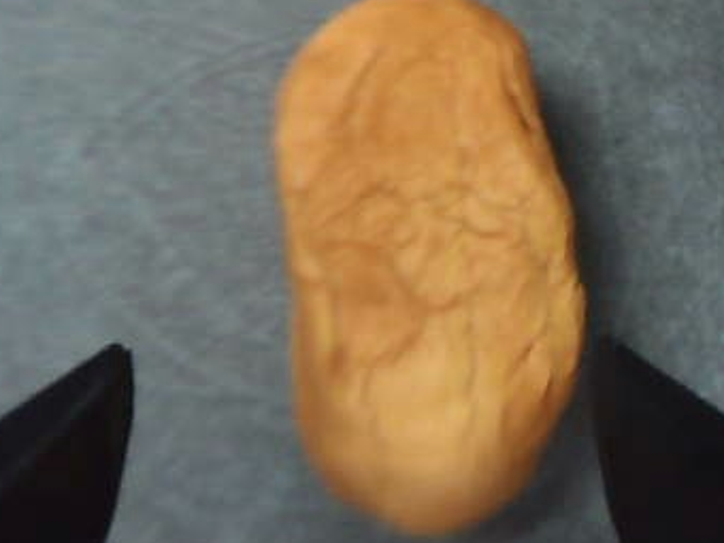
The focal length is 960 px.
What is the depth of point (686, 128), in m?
0.200
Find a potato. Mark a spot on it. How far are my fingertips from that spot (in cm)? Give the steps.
Where the fingertips would meet: pixel (367, 374), depth ≈ 12.3 cm
Potato: pixel (431, 222), depth ≈ 15.1 cm
Forward = object depth - fingertip depth = 15.1 - 12.3 = 2.8 cm
Right of the fingertips ≈ 1.0 cm
Down from the fingertips ≈ -1.7 cm
Straight-line distance = √(forward² + right² + down²) = √(2.8² + 1.0² + (-1.7)²) = 3.4 cm
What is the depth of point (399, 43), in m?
0.159
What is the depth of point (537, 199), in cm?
15.2
